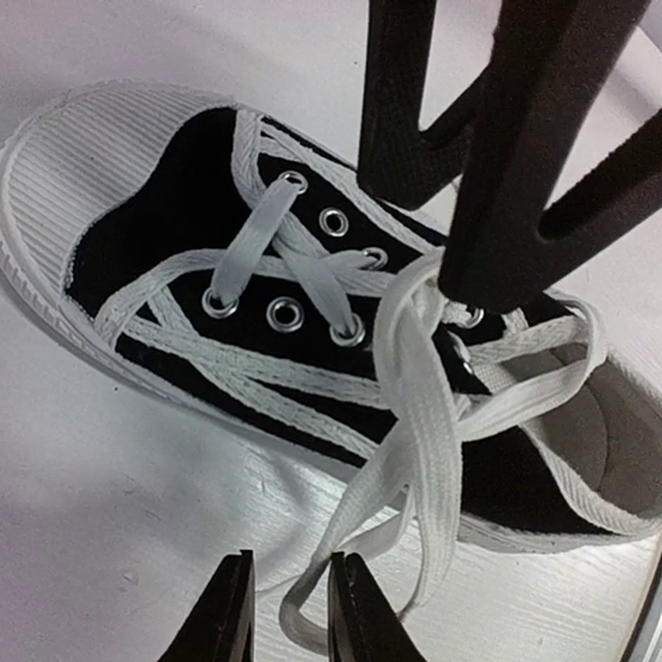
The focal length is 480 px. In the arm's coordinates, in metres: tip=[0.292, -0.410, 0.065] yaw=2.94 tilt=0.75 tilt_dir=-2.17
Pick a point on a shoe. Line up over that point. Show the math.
Shoe: pixel (190, 241)
Where the gripper would land: (240, 523)
Error right in the picture ~ -0.023 m
Error up in the picture ~ 0.078 m
Picture right, in the arm's axes = (cos(yaw), sin(yaw)) = (cos(2.94), sin(2.94)) = (-0.980, 0.200)
Picture up, in the arm's axes = (-sin(yaw), cos(yaw)) = (-0.200, -0.980)
Move = error right * picture right + error up * picture up = -0.023 * (-0.980, 0.200) + 0.078 * (-0.200, -0.980) = (0.007, -0.081) m
Target = tip + move = (0.292, -0.410) + (0.007, -0.081) = (0.299, -0.491) m
Length of the move = sqrt(0.007**2 + (-0.081)**2) = 0.081 m
Lined up before the move (within 0.02 m)? 0.081 >= 0.02, so no
